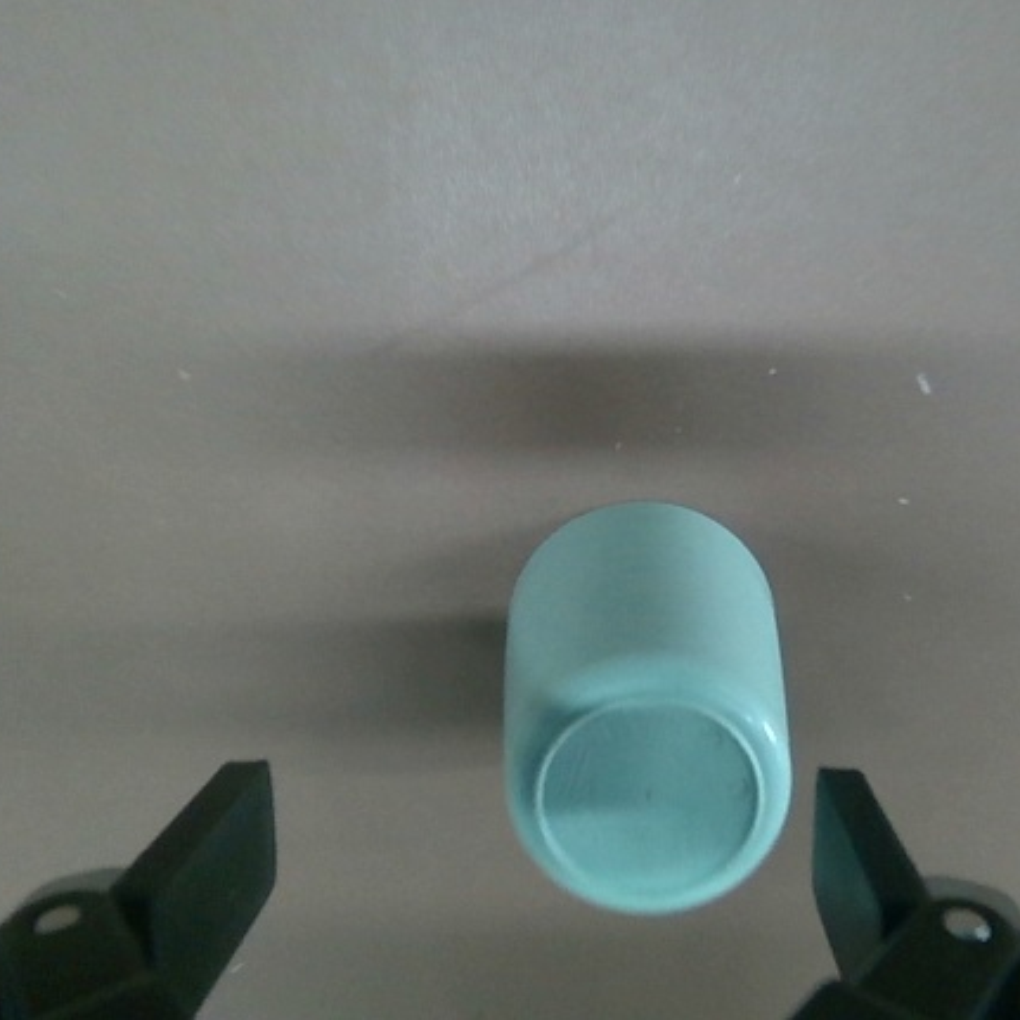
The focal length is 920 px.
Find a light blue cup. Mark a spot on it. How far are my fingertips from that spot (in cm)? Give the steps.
Where the fingertips would meet: pixel (553, 789), depth ≈ 16.4 cm
Light blue cup: pixel (647, 765), depth ≈ 17.5 cm
Forward = object depth - fingertip depth = 17.5 - 16.4 = 1.1 cm
Right of the fingertips ≈ 1.7 cm
Down from the fingertips ≈ 0.0 cm
Straight-line distance = sqrt(forward^2 + right^2 + down^2) = sqrt(1.1^2 + 1.7^2 + 0.0^2) = 2.0 cm
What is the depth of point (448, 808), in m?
0.270
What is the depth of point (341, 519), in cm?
25.2
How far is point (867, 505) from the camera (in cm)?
25.1
